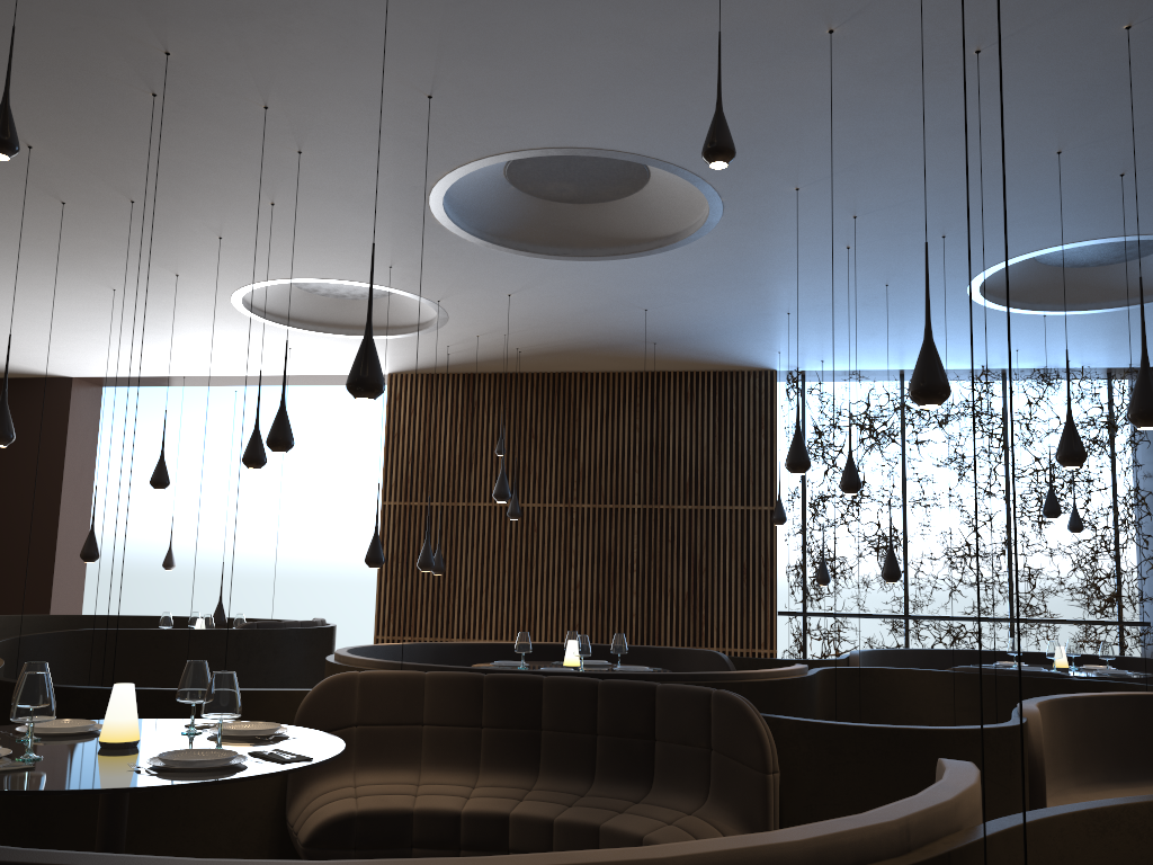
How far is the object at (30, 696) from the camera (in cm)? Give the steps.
Edges: (33, 661), (33, 724)
True span ≈ 24.8 cm
Apparent span = 724 - 661 = 63 px
Focal length ≈ 1000 px
Depth = focal length · true span / apparent span = 1000 · 24.8 / 63 = 393.7 cm
